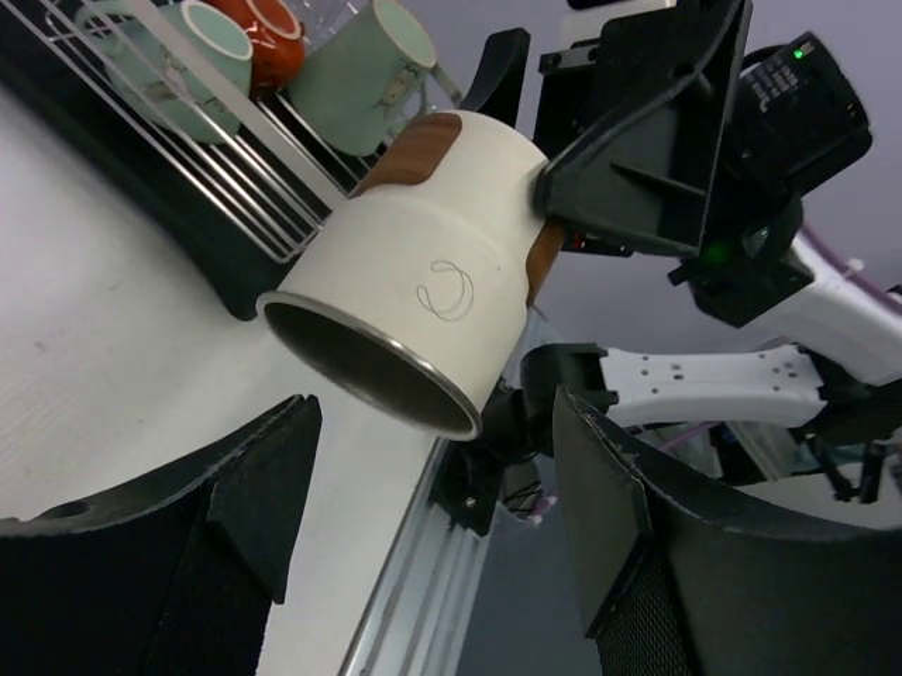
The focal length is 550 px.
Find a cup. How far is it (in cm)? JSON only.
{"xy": [405, 302], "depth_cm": 15.1}
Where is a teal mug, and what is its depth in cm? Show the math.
Position in the image: (353, 90)
Edge pixels: (303, 117), (430, 42)
Size in pixels = √((430 - 303)² + (117 - 42)²) = 147 px
Actual size ≈ 13.3 cm
Depth = focal length × actual size / size in pixels = 550 × 13.3 / 147 = 49.8 cm
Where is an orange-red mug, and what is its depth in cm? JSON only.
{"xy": [274, 28], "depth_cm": 41.4}
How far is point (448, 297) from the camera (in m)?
0.156
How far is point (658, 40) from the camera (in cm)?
21.1
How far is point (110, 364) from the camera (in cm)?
33.4
